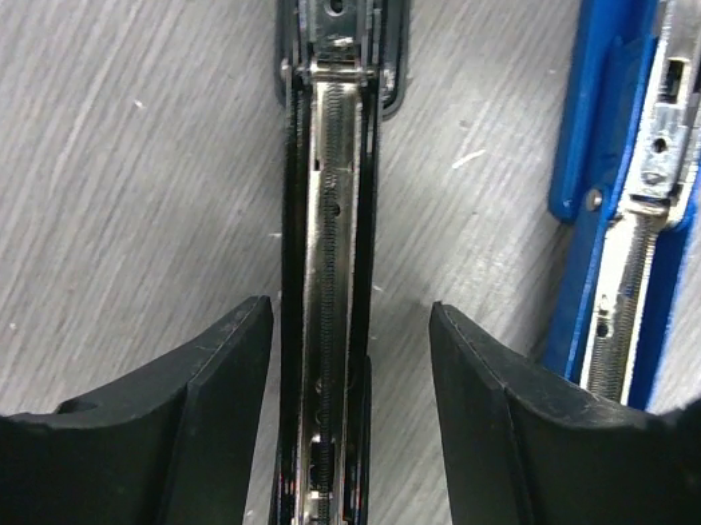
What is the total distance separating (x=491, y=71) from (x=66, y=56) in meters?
0.125

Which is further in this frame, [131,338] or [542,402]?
[131,338]

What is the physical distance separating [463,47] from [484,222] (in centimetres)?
5.1

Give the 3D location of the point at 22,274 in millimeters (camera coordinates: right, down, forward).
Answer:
(-102, 4, 162)

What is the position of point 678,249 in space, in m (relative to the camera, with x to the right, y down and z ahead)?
(0.083, -0.003, 0.131)

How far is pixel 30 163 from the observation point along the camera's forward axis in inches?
6.19

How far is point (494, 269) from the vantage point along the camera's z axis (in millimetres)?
159

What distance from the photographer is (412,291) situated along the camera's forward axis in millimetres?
160

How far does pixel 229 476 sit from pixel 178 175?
91 mm

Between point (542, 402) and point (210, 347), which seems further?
point (210, 347)

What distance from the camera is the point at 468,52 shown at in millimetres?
150

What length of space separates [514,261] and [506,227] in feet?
0.034

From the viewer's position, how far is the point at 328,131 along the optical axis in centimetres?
13.0

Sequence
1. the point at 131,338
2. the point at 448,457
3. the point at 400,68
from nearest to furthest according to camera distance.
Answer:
the point at 448,457
the point at 400,68
the point at 131,338

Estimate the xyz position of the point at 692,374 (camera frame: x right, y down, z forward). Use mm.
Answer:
(107, 35, 162)

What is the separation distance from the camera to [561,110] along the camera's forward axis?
0.152 metres

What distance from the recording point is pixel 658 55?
124 mm

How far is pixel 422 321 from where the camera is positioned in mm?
162

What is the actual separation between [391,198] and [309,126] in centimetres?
3.8

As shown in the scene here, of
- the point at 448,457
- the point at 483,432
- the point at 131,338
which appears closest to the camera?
the point at 483,432

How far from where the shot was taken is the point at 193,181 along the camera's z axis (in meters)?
0.157

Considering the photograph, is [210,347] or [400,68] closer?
[210,347]

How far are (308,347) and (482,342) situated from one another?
0.157 feet
